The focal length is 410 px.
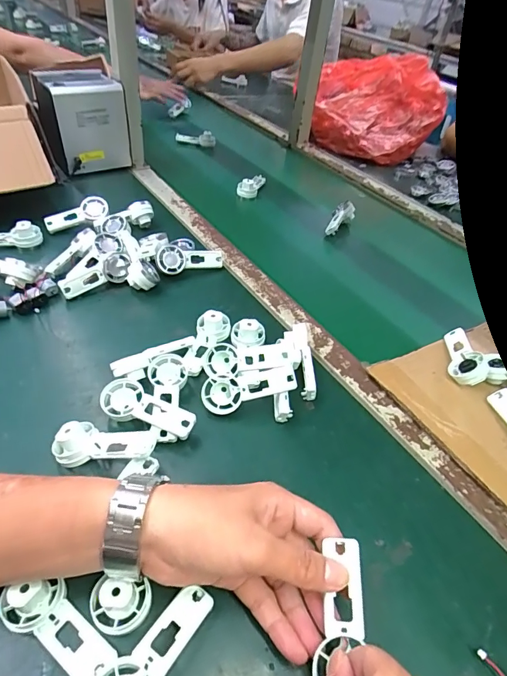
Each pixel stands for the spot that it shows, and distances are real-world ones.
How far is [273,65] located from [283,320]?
1355 millimetres

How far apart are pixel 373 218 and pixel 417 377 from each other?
0.526 meters

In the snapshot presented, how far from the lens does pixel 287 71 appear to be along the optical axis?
169.8 centimetres

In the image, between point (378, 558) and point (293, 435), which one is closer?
point (378, 558)

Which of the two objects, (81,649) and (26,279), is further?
(26,279)

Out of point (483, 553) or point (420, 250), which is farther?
point (420, 250)

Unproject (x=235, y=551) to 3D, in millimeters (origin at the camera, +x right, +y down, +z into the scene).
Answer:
(-10, 125, 241)

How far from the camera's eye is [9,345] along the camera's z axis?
0.470 meters

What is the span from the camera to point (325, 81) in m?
1.089

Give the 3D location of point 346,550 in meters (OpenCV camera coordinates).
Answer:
(0.062, 0.142, 0.277)

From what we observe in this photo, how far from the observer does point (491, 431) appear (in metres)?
0.425

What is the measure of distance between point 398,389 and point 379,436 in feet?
0.222

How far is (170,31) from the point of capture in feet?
6.796

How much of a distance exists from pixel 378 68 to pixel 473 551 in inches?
46.48

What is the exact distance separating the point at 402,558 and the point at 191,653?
0.174 meters

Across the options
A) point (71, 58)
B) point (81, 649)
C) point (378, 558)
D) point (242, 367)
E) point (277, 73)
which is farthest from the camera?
point (277, 73)

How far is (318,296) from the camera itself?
690mm

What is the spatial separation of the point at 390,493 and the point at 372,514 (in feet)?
0.088

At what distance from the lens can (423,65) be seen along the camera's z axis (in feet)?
3.347

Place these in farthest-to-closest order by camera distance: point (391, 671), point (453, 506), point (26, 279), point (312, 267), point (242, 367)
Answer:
point (312, 267), point (26, 279), point (242, 367), point (453, 506), point (391, 671)

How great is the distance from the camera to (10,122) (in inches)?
24.45

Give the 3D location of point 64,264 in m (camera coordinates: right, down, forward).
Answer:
(-0.253, -0.098, 0.555)

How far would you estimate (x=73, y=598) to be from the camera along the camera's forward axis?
0.289m
